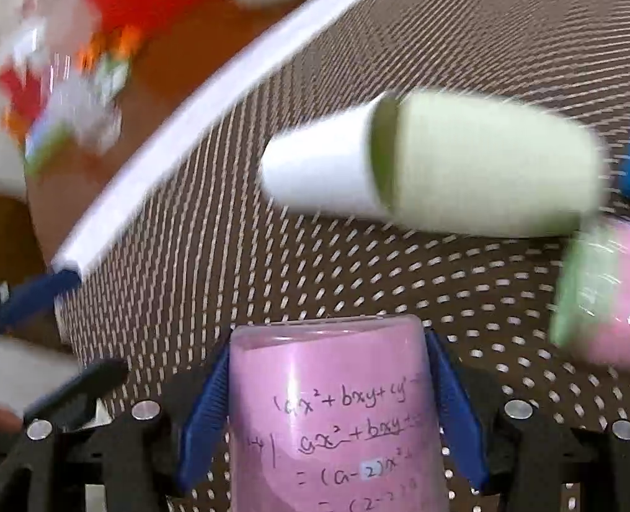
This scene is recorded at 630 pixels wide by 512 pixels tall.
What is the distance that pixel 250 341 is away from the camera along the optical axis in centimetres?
9.9

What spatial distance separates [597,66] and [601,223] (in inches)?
8.70

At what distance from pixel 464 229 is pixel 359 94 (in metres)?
0.18

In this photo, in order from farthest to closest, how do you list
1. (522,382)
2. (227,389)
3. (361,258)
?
(361,258)
(522,382)
(227,389)

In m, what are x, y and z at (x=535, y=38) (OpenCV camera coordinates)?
(0.208, -0.205, 0.275)

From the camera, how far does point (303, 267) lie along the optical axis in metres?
0.25

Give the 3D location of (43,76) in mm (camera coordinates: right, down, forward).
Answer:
(-374, -237, 382)

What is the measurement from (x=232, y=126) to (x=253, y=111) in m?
0.03

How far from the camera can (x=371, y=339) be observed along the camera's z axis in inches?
3.58

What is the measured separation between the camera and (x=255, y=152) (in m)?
0.32

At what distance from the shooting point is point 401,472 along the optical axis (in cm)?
8.3

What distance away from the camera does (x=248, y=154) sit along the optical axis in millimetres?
324

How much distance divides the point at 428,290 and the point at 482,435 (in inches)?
5.49

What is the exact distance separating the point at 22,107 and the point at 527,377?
911mm

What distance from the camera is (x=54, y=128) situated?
0.57 metres

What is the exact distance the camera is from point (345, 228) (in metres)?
0.25

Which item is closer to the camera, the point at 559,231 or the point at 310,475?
the point at 310,475

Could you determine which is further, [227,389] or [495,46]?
[495,46]

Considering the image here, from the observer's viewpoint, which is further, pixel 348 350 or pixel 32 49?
pixel 32 49

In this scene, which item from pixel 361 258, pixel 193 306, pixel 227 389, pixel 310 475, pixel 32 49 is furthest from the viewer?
pixel 32 49

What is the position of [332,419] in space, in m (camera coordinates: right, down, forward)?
(0.004, 0.038, 0.083)

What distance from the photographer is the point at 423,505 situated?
84mm

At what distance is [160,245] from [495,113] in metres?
0.27
